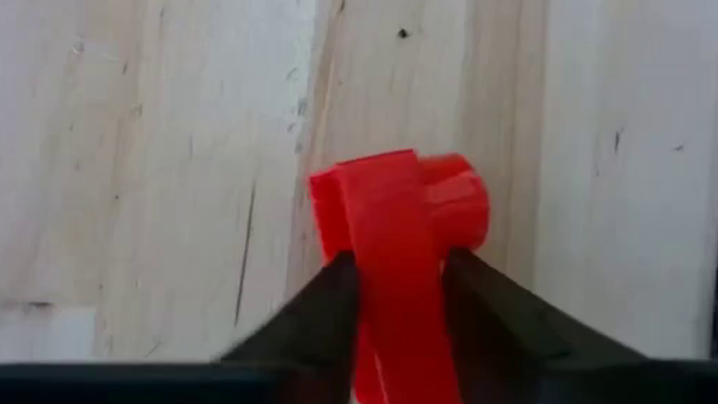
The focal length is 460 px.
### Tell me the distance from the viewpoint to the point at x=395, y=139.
123 millimetres

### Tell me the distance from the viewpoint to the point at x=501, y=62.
128 millimetres

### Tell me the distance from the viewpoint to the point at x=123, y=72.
110 millimetres

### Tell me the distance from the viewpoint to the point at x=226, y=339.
117 millimetres

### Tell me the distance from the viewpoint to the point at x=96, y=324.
111 millimetres

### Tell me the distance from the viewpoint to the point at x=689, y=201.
141 millimetres

